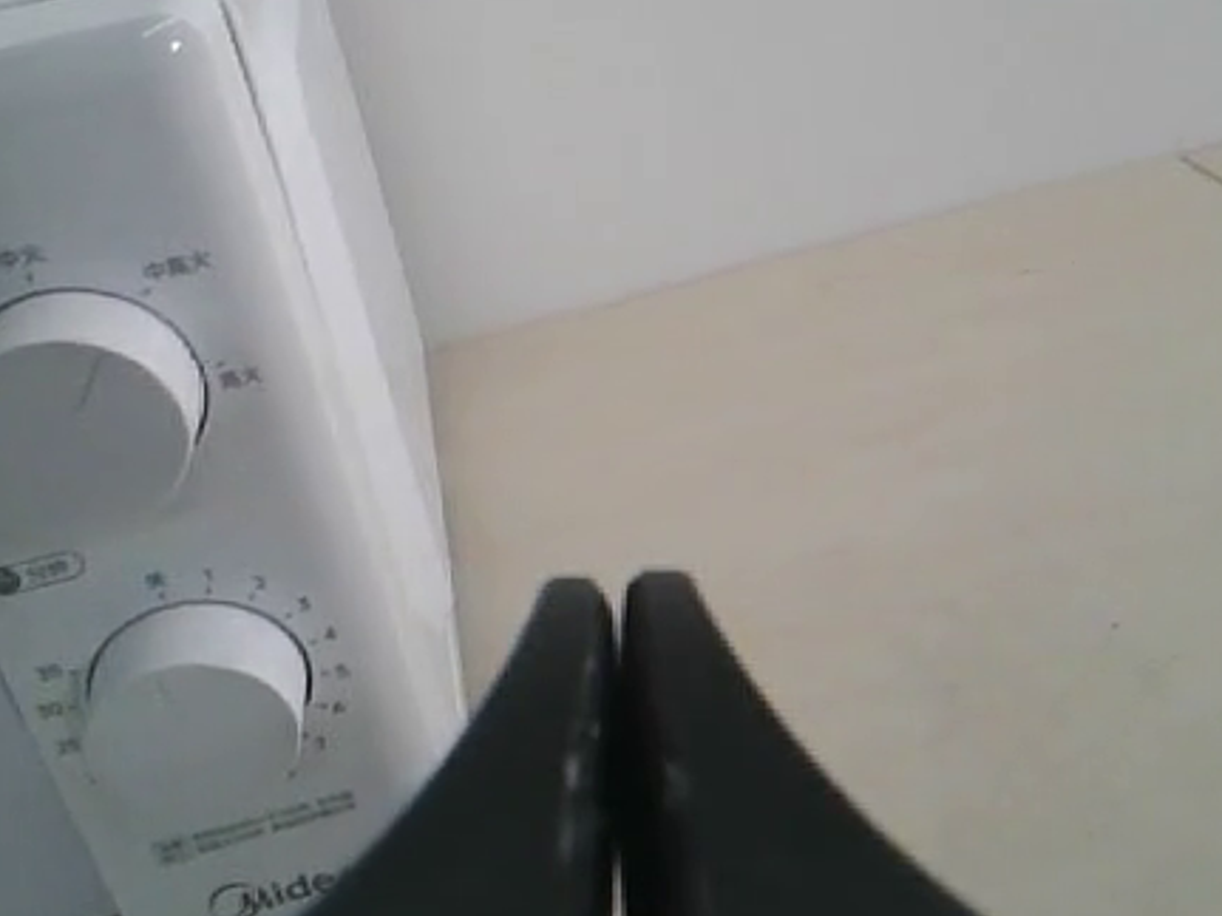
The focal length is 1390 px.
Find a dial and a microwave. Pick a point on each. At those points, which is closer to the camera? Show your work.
Dial: pixel (75, 401), depth ≈ 25.0 cm
Microwave: pixel (89, 628), depth ≈ 29.1 cm
Comparison: 25.0 < 29.1
Closer: dial
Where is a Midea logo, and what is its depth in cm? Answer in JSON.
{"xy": [239, 900], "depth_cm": 33.6}
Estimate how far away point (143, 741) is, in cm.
29.1
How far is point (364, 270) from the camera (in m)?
0.379
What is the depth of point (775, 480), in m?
0.524
